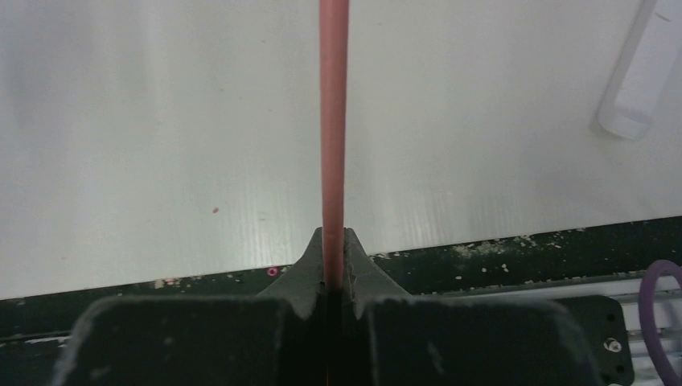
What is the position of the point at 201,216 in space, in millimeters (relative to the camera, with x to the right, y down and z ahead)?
(-130, 21, 326)

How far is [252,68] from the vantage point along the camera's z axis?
32.3cm

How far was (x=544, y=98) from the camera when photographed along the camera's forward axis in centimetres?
29.0

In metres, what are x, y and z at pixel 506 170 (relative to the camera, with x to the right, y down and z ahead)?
(0.141, -0.020, 0.293)

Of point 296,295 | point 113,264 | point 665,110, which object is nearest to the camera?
point 296,295

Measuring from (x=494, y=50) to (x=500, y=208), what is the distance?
0.136m

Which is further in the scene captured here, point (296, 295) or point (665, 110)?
point (665, 110)

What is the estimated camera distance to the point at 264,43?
0.322 meters

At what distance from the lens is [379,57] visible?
1.013 ft

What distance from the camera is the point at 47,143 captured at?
0.348m

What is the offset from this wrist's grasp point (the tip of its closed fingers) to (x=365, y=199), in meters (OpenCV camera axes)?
(0.025, -0.012, 0.158)

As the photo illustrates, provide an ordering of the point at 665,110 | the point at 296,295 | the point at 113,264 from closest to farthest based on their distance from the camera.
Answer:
the point at 296,295 → the point at 665,110 → the point at 113,264

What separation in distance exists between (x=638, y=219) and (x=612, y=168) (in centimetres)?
4.5

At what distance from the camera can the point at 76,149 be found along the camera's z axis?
0.344 meters

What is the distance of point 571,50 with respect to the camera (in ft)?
0.947

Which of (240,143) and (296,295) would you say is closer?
(296,295)

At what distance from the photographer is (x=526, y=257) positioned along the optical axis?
0.954 ft

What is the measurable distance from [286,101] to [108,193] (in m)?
0.198

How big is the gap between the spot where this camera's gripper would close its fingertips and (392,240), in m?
0.163

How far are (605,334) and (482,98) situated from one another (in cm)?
21.6

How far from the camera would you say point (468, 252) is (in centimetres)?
29.6

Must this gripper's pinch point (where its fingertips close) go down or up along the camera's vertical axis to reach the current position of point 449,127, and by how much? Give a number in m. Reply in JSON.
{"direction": "up", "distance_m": 0.074}

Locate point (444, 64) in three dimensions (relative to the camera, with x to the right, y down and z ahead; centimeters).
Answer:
(9.1, -11.3, 30.2)

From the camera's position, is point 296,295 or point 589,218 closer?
point 296,295

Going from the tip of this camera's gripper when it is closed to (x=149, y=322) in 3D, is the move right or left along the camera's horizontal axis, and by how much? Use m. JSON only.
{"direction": "left", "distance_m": 0.016}

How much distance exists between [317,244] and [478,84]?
24.6 cm

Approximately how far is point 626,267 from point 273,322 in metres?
0.349
